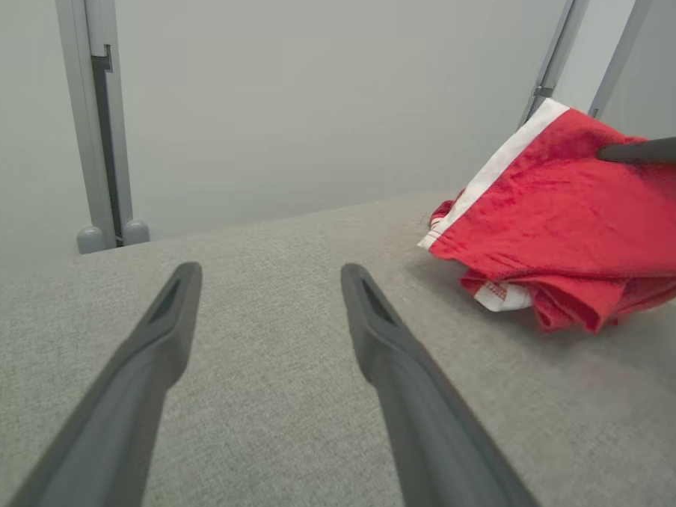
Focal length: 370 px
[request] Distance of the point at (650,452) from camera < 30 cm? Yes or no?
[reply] Yes.
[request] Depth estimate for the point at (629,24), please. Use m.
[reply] Around 0.902 m.
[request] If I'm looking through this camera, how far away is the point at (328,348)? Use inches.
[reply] Roughly 8.8 in.
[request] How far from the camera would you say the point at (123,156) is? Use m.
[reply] About 0.515 m.
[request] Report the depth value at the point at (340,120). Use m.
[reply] Roughly 0.723 m from the viewpoint.
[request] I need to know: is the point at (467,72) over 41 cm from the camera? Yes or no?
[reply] Yes.
